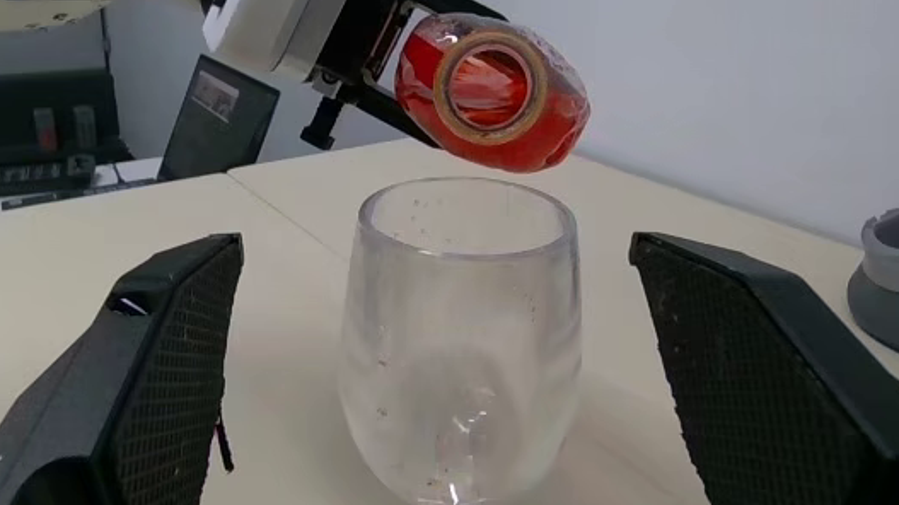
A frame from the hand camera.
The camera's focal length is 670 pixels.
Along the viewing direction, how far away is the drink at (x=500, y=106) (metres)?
0.210 metres.
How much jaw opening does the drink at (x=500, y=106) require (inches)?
1.7 inches.
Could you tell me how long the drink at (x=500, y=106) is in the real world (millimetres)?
66 millimetres.
